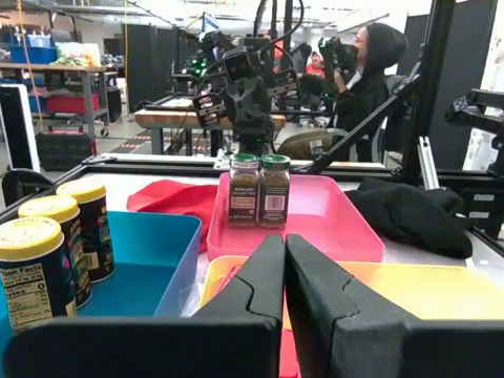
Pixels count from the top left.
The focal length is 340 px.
The green-lidded jar at column 275, row 172 is roughly 0.044 metres across.
Comparing how far the green-lidded jar at column 275, row 172 and the round yellow lid at column 25, row 237 are from the camera, the farther is the green-lidded jar.
The longest visible dimension of the green-lidded jar at column 275, row 172 is 0.112 metres.
distance from the green-lidded jar at column 275, row 172 to the round yellow lid at column 25, row 237 is roughly 0.322 metres
